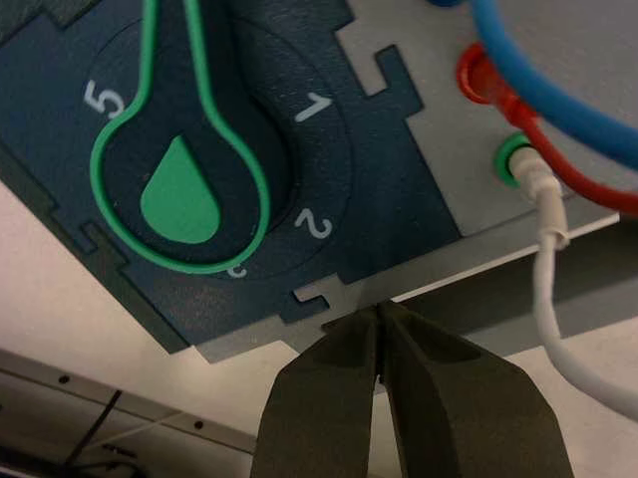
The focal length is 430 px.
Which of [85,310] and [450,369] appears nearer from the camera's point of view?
[450,369]

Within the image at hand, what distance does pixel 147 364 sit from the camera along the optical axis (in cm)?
28.9

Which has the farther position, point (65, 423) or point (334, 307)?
point (65, 423)

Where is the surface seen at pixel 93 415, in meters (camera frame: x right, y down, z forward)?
(-0.166, 0.131, 0.327)

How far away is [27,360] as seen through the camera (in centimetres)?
30.5

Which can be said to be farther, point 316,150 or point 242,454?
point 242,454

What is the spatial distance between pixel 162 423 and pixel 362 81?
306mm

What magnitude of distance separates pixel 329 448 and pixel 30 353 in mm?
304

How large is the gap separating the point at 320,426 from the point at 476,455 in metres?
0.026

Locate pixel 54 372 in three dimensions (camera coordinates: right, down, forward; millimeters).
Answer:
(-183, 93, 308)

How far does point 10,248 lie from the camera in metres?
0.254

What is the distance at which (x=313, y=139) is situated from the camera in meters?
0.110

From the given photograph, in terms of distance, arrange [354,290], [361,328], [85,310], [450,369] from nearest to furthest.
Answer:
[450,369]
[361,328]
[354,290]
[85,310]

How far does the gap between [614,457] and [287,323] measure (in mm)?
270

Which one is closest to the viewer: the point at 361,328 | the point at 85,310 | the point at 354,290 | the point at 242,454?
the point at 361,328

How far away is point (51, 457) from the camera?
0.358 meters

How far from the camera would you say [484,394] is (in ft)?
0.238

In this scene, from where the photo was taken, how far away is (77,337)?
0.933 feet

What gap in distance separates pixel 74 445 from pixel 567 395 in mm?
366

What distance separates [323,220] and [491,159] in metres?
0.049

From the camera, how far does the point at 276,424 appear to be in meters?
0.071

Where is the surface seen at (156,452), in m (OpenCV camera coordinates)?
(-0.126, 0.166, 0.339)

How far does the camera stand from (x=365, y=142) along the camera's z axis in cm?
10.9
